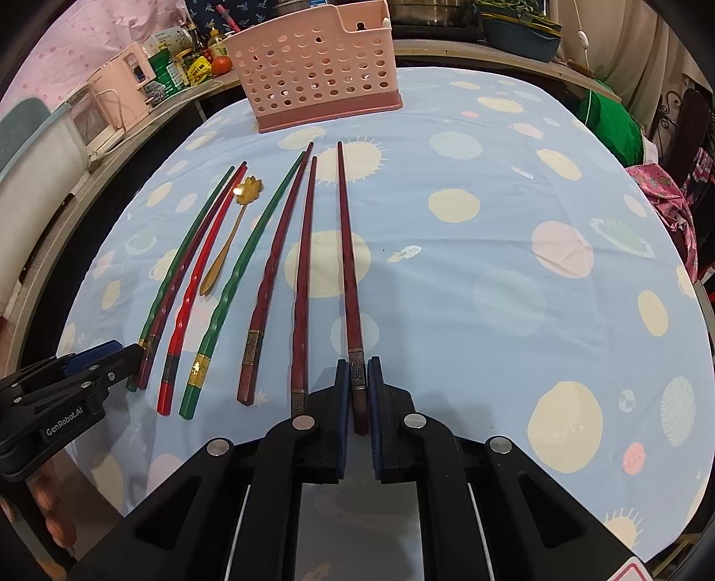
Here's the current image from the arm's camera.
Of pixel (428, 225) and pixel (322, 427), which lies nearer to the camera? -> pixel (322, 427)
So which is further, pixel (428, 313) or pixel (426, 199)? -> pixel (426, 199)
Let me know the depth of pixel (449, 128). -> 0.224 m
What depth would a depth sensor at the camera report for pixel (151, 361)? -> 0.150 m
